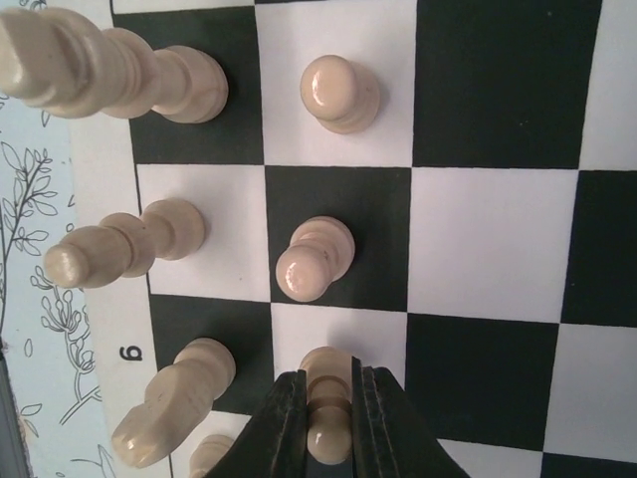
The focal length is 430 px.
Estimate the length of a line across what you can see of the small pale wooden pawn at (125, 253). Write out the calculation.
True size: about 1.4 cm
Edges: (115, 214), (132, 275)
Size in the image = sqrt((132 - 115)^2 + (275 - 214)^2) = 63 px
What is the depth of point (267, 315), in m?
0.119
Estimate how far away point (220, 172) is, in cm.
11.2
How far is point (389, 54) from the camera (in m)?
0.097
